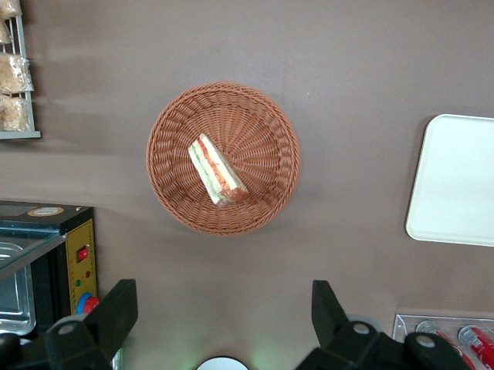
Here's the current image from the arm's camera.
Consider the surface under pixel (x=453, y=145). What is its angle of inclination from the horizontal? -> 1°.
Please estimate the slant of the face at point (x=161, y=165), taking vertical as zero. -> 33°.
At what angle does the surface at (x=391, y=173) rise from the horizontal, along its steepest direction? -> 0°.
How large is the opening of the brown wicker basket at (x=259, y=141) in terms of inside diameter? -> 27 centimetres.
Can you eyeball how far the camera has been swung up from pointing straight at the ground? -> 12°.
